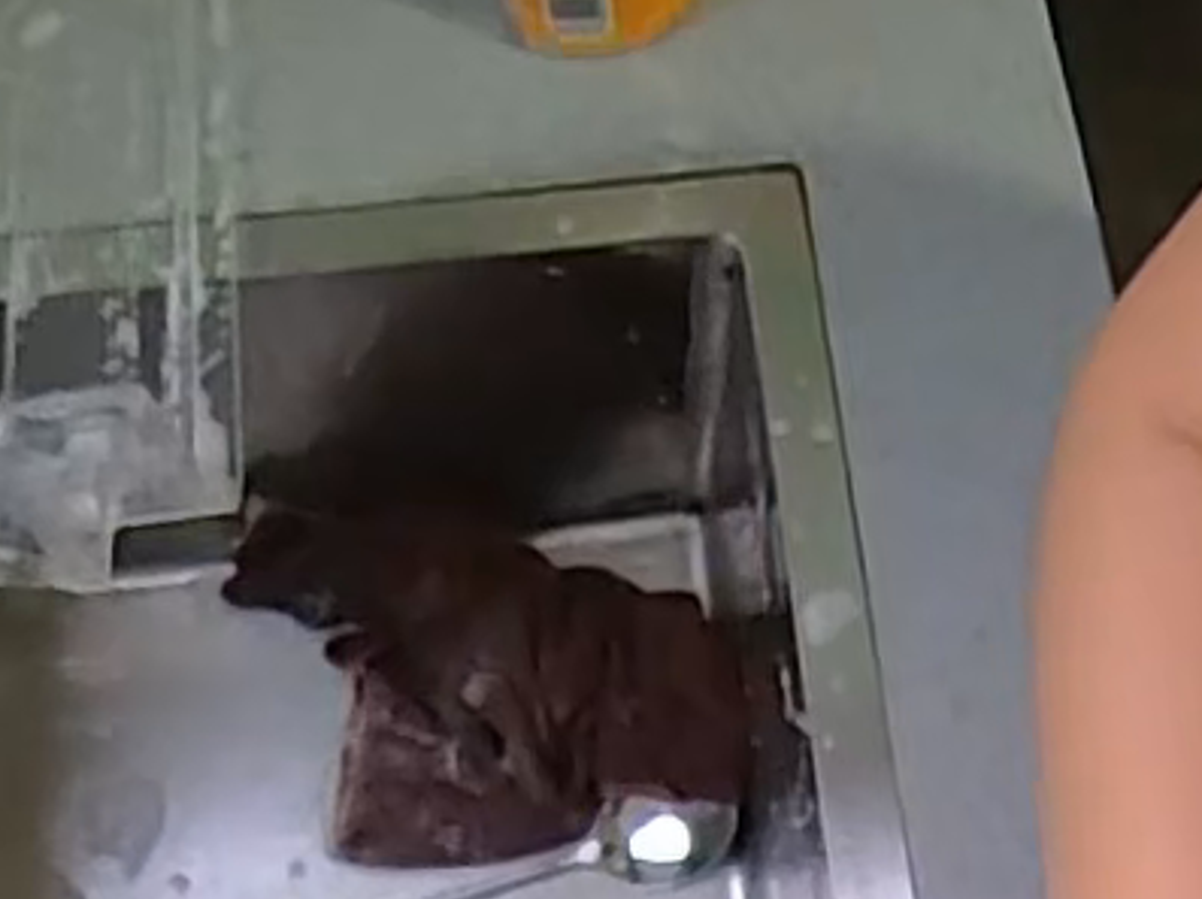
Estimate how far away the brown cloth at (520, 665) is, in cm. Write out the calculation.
Endpoints: (227, 602), (730, 628)
Physical span ≈ 20.7 cm
Span in the image = sqrt((730 - 227)^2 + (628 - 602)^2) = 504 px
Focal length ≈ 1770 px
Depth = focal length * physical span / span in the image = 1770 * 20.7 / 504 = 72.7 cm
